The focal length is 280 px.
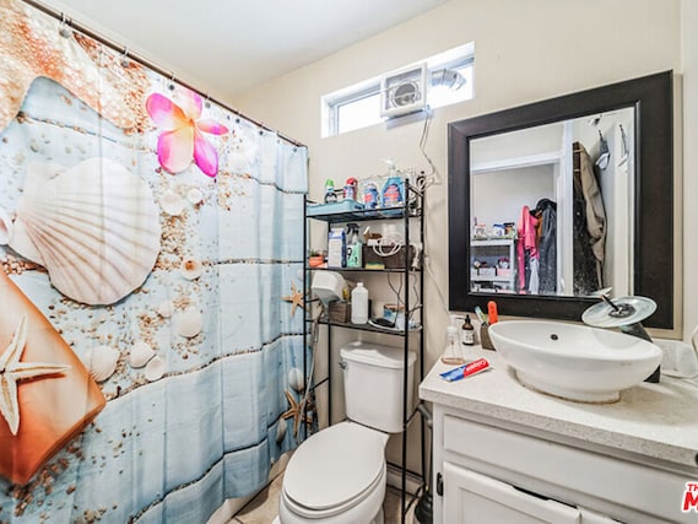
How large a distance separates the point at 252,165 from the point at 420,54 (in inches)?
41.2

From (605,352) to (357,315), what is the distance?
3.19ft

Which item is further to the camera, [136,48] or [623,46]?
[136,48]

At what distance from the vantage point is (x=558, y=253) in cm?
116

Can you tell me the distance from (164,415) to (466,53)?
2.13m

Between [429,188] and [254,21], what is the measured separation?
1290mm

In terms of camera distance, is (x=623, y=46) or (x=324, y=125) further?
(x=324, y=125)

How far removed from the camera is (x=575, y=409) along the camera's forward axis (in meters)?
0.74

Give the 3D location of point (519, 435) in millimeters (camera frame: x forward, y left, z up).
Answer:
(759, -466, -474)

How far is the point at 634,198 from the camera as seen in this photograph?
1.03 m

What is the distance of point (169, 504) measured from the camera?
111 cm

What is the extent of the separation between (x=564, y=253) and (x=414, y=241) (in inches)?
25.1

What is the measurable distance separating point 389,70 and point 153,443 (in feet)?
6.75

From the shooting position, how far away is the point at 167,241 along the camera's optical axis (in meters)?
1.10

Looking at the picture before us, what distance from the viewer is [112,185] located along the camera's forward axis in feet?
3.16

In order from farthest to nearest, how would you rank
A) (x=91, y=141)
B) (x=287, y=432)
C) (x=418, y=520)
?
1. (x=287, y=432)
2. (x=418, y=520)
3. (x=91, y=141)

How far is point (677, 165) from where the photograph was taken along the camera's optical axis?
97 cm

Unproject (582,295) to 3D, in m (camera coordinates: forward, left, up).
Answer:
(1.11, -0.93, -0.13)

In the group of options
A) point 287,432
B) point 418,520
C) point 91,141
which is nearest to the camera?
point 91,141

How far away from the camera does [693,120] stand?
92 cm

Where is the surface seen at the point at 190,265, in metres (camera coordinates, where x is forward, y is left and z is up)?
(1.17, 0.67, -0.02)

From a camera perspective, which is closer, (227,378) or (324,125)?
(227,378)

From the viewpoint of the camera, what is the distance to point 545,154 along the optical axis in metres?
1.19
